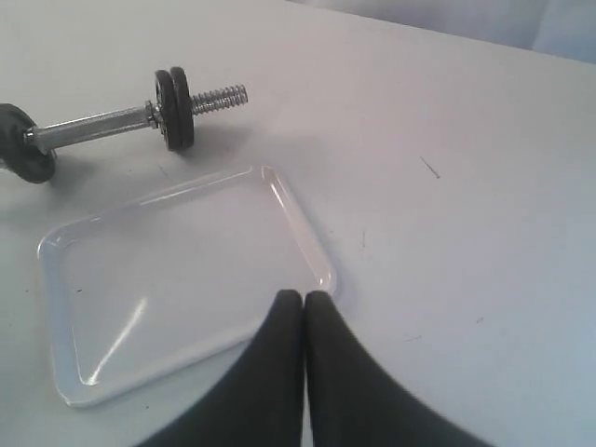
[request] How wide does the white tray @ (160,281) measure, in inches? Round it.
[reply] The span of the white tray @ (160,281) from edge to edge is 10 in.
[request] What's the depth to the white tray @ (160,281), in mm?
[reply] The white tray @ (160,281) lies at roughly 458 mm from the camera.
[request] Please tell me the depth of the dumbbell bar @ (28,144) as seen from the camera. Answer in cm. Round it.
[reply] The dumbbell bar @ (28,144) sits 48 cm from the camera.
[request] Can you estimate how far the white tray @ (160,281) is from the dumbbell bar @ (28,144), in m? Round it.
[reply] Measured point to point, the dumbbell bar @ (28,144) and the white tray @ (160,281) are 0.20 m apart.
